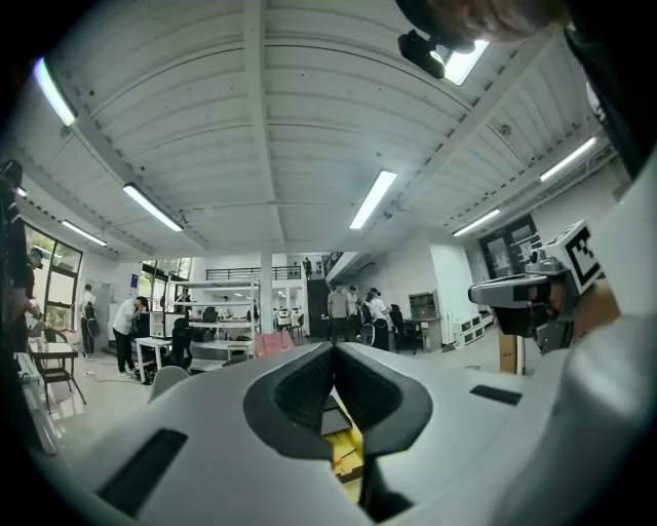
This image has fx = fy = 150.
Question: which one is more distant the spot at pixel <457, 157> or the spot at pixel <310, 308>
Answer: The spot at pixel <310, 308>

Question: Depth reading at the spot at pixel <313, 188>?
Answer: 2.12 meters

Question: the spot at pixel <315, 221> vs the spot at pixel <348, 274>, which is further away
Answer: The spot at pixel <348, 274>

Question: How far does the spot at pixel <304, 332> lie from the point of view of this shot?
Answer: 5.02 meters

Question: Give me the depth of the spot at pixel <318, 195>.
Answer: 2.28 meters

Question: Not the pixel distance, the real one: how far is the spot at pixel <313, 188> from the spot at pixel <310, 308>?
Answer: 3.99 meters

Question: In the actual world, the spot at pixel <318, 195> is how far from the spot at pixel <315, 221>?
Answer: 0.75 meters

